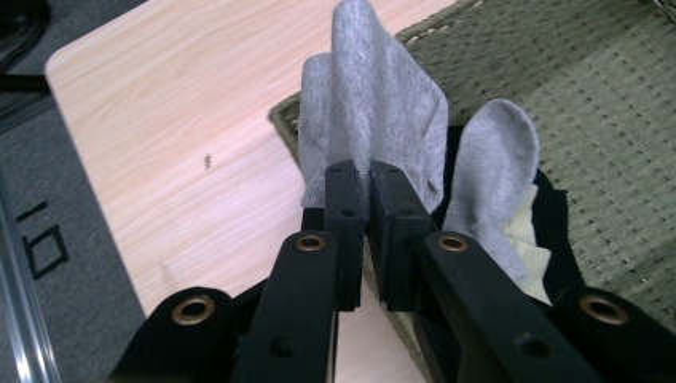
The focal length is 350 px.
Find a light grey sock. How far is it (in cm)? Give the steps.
Pixel: (498, 150)
Edge pixels: (453, 183), (527, 191)
Size in pixels = √((527 − 453)² + (191 − 183)²) = 74 px
True size ≈ 5.3 cm
Depth = focal length × true size / size in pixels = 350 × 5.3 / 74 = 25.1 cm
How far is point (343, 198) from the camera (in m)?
0.094
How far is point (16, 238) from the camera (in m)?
1.017
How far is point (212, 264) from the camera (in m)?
0.311
